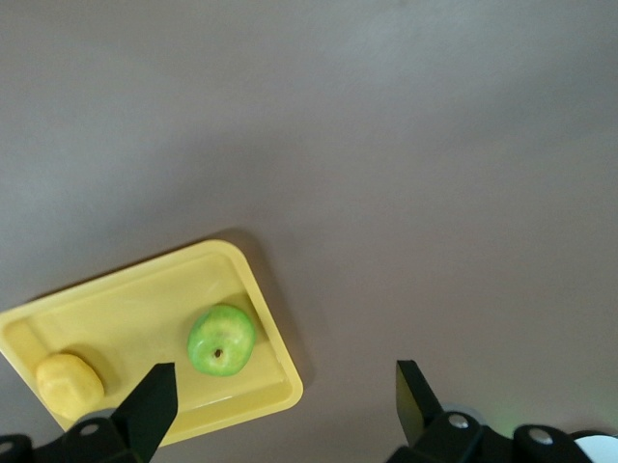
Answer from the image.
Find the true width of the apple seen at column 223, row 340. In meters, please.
approximately 0.074 meters

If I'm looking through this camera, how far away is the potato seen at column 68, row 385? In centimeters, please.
approximately 45.6 centimeters

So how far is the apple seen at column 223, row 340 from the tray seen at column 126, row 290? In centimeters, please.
approximately 14.3 centimeters

